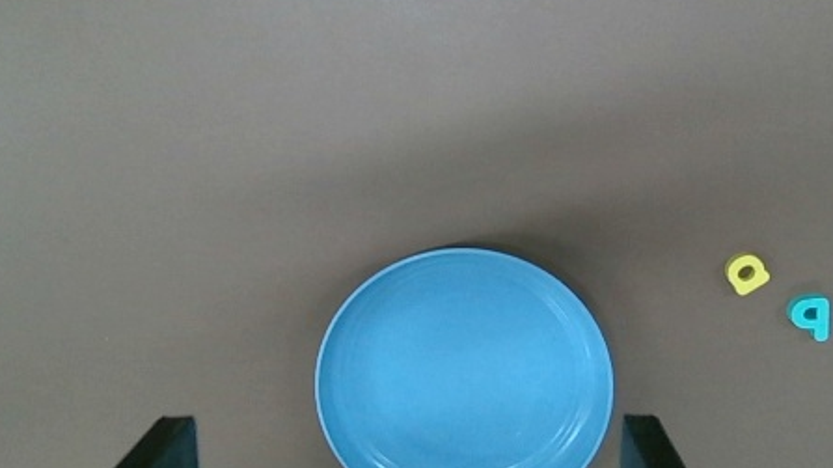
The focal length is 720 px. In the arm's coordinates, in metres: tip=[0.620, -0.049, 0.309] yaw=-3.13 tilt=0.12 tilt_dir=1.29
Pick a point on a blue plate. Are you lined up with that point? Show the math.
Blue plate: at (464, 373)
Spot straight below the gripper: (457, 157)
Gap right in the picture ≈ 0.002 m
Gap up in the picture ≈ -0.149 m
Picture right, in the arm's axes = (cos(yaw), sin(yaw)) = (cos(-3.13), sin(-3.13)) = (-1.000, -0.012)
Picture up, in the arm's axes = (-sin(yaw), cos(yaw)) = (0.012, -1.000)
Move = gap right * picture right + gap up * picture up = 0.002 * (-1.000, -0.012) + (-0.149) * (0.012, -1.000) = (-0.004, 0.149) m
Target = tip + move = (0.620, -0.049) + (-0.004, 0.149) = (0.616, 0.100) m
Length of the move = sqrt((-0.004)^2 + 0.149^2) = 0.149 m
Lined up (within 0.02 m)? 0.149 >= 0.02, so no
